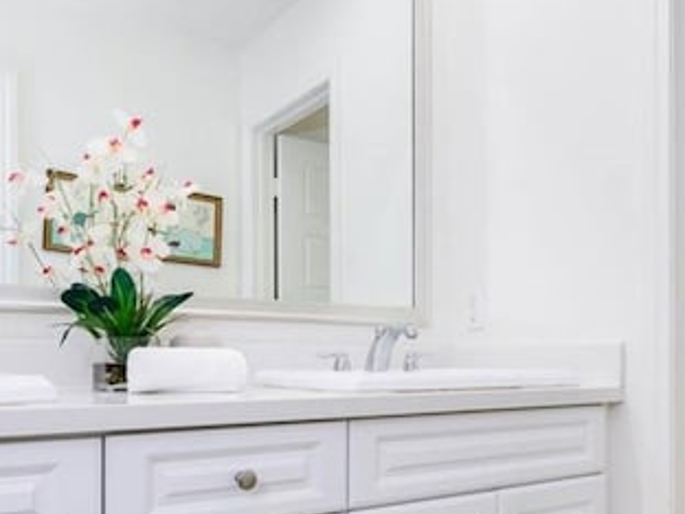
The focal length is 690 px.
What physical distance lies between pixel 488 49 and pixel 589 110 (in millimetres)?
433

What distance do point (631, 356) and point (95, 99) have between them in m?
1.26

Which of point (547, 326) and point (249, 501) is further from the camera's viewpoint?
point (547, 326)

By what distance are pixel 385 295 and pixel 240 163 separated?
1.67ft

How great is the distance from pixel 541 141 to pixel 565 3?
12.7 inches

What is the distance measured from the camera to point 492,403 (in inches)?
47.9

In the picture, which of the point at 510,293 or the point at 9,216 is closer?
the point at 9,216

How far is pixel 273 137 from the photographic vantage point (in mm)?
1755

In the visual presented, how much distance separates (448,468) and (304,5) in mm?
1239

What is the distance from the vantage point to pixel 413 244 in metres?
1.93

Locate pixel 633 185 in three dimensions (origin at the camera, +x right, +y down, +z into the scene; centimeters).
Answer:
(62, -15, 144)

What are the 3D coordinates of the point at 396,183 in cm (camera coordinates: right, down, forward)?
(16, -20, 194)

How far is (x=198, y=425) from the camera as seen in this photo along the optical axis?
0.94m

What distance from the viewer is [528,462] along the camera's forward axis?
127 centimetres

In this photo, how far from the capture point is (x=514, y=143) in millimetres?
1763

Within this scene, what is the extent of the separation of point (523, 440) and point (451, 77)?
44.6 inches

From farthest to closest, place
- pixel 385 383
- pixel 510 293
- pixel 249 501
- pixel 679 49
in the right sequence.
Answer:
1. pixel 510 293
2. pixel 679 49
3. pixel 385 383
4. pixel 249 501

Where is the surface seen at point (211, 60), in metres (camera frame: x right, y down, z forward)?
(-0.30, -0.45, 1.70)

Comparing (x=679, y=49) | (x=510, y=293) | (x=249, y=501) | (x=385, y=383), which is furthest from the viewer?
(x=510, y=293)

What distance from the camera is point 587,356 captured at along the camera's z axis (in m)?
1.48

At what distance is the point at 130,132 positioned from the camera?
4.92ft

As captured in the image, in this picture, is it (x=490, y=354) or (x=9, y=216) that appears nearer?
(x=9, y=216)

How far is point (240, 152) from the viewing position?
170 centimetres
